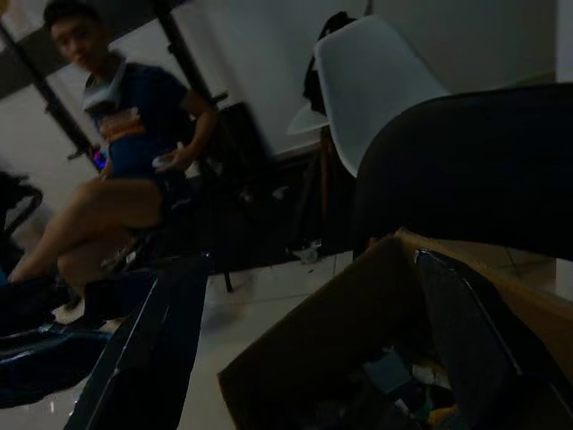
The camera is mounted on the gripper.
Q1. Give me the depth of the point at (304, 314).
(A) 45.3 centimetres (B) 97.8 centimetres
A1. (A)

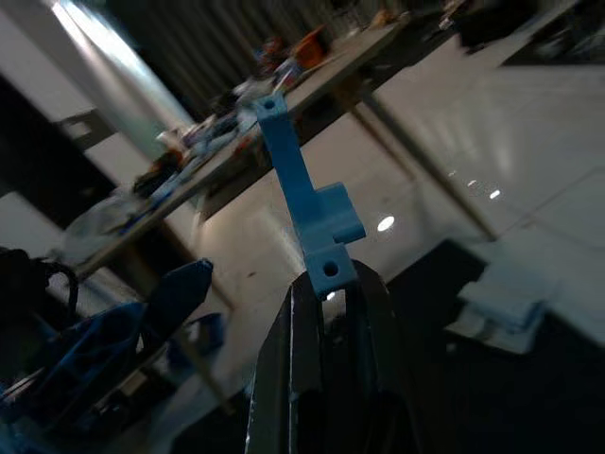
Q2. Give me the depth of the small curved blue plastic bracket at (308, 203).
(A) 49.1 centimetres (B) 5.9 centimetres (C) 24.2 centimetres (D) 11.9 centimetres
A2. (D)

